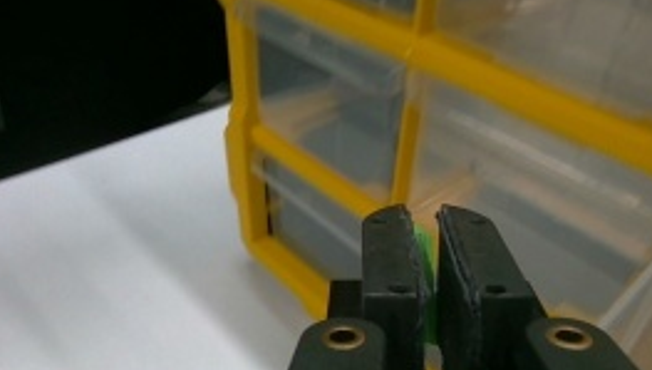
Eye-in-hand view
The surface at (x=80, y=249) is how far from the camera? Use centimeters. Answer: Approx. 42.8 cm.
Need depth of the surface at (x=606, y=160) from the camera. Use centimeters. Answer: Approx. 17.4 cm.
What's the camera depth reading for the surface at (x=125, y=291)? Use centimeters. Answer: Approx. 39.2 cm.
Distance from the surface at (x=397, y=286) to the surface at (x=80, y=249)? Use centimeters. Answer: Approx. 40.1 cm.
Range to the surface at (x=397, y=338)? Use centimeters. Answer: Approx. 8.0 cm.
